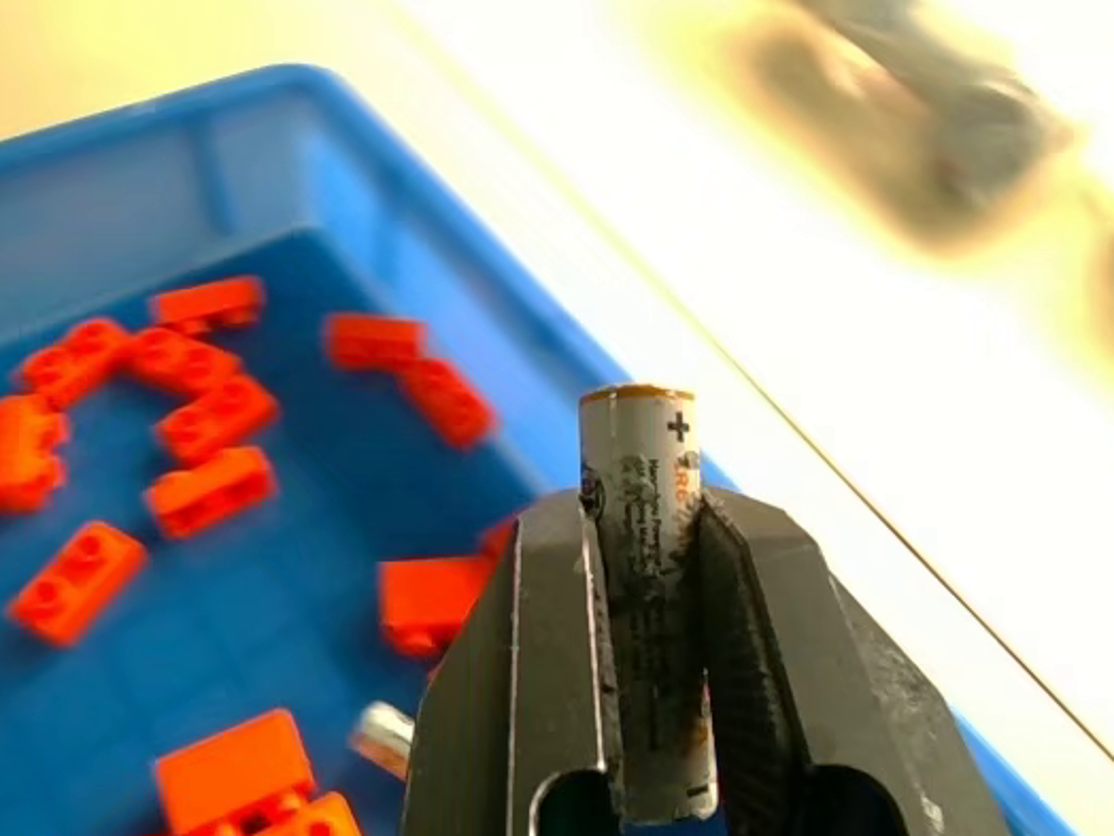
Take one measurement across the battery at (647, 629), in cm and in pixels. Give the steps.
Real size ≈ 4.7 cm
Edge pixels: (637, 385), (656, 825)
Size in the image = √((656 − 637)² + (825 − 385)²) = 440 px
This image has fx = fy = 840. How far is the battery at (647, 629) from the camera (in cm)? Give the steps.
Depth = focal length × real size ÷ size in the image = 840 × 4.7 ÷ 440 = 9.0 cm
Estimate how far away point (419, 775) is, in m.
0.061
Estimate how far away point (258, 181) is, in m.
0.282
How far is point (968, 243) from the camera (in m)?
0.358
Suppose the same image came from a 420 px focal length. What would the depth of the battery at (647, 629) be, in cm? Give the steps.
Depth = focal length × real size ÷ size in the image = 420 × 4.7 ÷ 440 = 4.5 cm
